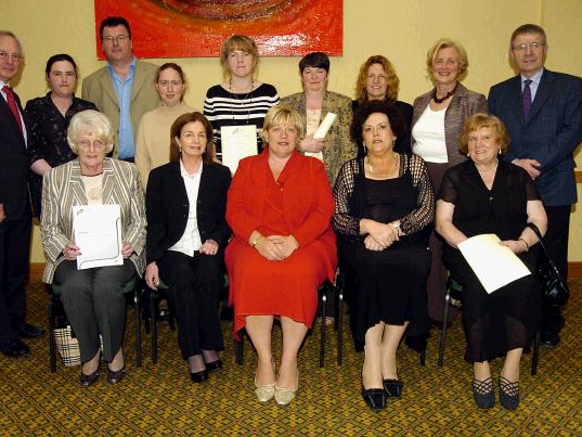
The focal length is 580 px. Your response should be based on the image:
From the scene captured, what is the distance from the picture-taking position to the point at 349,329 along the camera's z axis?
4.14 metres

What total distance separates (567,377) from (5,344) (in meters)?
3.47

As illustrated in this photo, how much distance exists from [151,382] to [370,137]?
1913 millimetres

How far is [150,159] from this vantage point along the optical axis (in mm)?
3901

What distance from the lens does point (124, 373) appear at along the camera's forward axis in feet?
11.2

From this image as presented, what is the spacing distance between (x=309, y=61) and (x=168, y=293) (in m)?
1.74

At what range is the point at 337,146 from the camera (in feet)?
12.8

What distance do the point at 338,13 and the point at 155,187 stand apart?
7.65 ft

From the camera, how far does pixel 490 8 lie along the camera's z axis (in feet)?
16.0

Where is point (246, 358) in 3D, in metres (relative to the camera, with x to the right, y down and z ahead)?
(-0.28, 0.89, 3.67)

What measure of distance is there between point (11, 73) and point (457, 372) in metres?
3.33

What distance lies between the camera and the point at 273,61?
495 cm

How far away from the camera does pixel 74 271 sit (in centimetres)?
329

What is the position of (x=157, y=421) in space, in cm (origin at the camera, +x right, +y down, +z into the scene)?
(-68, 104, 294)

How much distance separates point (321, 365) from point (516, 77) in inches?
89.6

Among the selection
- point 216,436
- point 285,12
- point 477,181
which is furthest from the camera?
point 285,12

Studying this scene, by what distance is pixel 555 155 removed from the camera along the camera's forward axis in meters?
3.68

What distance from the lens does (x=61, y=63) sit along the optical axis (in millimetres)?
3704

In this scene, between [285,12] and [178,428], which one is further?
[285,12]

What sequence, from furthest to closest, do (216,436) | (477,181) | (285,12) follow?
(285,12)
(477,181)
(216,436)

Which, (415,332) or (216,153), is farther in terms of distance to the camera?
(216,153)

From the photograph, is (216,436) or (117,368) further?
(117,368)

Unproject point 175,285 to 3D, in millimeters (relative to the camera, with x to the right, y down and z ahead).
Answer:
(-667, 387, 3302)
